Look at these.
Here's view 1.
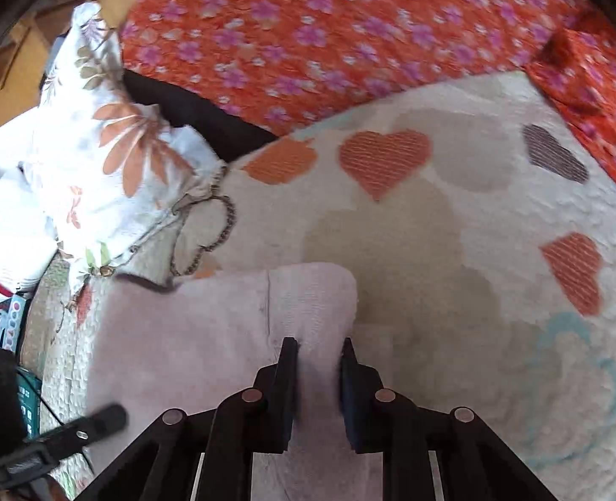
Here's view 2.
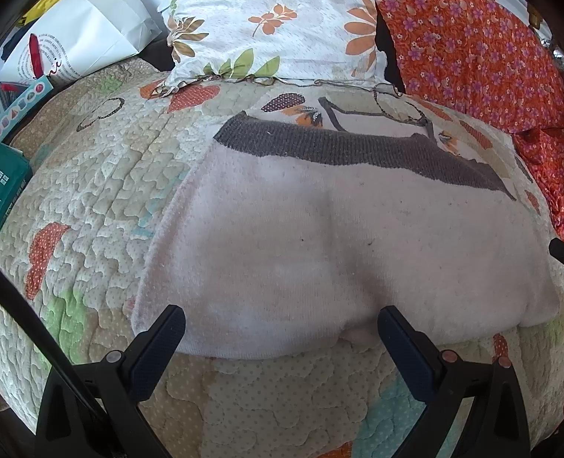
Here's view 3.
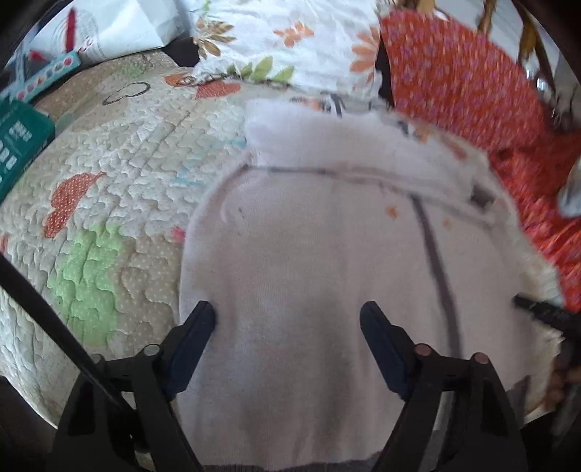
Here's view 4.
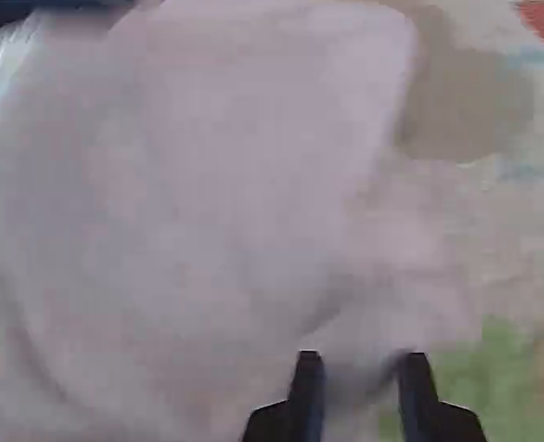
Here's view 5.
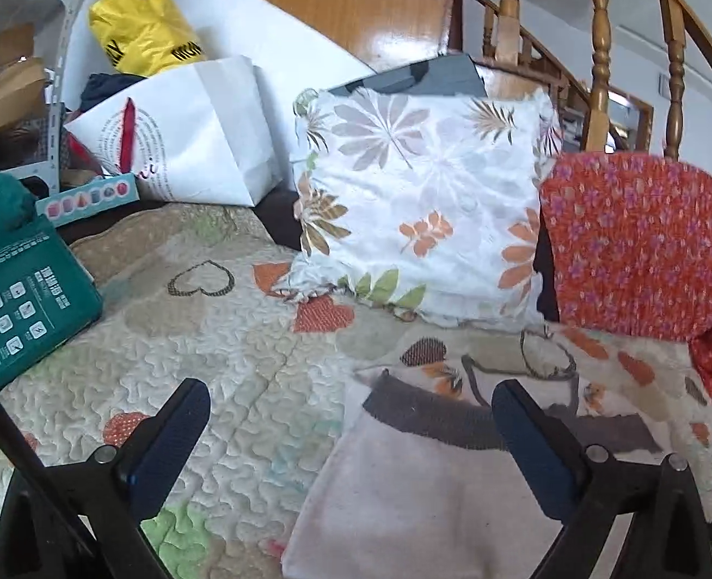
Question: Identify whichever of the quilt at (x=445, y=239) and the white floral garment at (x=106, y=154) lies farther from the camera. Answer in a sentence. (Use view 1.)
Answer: That's the white floral garment.

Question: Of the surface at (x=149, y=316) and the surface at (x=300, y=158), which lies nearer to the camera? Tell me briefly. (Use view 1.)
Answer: The surface at (x=149, y=316), I think.

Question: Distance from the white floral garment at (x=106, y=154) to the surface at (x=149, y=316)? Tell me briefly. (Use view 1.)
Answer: Around 23.4 centimeters, point to point.

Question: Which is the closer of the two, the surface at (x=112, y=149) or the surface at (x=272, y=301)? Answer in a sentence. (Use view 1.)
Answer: The closer one is the surface at (x=272, y=301).

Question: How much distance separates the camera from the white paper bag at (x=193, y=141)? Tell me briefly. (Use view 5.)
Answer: Somewhere near 54.4 centimeters.

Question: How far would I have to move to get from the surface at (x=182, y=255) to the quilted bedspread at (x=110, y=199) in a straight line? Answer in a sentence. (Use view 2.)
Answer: That's roughly 13.1 centimeters.

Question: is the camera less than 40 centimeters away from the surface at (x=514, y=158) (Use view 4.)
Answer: yes

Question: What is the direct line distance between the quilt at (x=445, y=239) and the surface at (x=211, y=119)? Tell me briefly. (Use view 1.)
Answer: Close to 33.3 centimeters.

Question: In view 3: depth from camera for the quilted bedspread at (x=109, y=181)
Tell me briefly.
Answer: Roughly 16.8 centimeters.

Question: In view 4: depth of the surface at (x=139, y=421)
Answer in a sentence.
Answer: The camera is 16.9 centimeters from the surface at (x=139, y=421).

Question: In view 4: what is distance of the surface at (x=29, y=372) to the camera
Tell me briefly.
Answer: Roughly 18.3 centimeters.

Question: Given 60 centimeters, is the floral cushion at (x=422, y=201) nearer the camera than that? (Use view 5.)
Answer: yes

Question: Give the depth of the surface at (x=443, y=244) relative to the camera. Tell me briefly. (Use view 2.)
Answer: 13.4 centimeters, roughly.

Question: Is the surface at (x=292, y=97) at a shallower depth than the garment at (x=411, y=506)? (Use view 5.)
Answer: no

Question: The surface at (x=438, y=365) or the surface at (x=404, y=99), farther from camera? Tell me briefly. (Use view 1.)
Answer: The surface at (x=404, y=99).

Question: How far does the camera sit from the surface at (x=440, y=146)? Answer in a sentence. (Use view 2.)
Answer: I'd say 24.7 centimeters.

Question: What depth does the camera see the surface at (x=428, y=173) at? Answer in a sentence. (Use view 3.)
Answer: That's 25.6 centimeters.

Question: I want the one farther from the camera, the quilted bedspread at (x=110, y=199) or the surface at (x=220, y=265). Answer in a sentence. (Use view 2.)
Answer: The quilted bedspread at (x=110, y=199) is farther.

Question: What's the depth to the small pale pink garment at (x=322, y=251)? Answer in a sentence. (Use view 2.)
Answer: Its depth is about 13.8 centimeters.

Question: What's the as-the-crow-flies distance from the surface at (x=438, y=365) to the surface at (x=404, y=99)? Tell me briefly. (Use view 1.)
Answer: 28.1 centimeters or so.

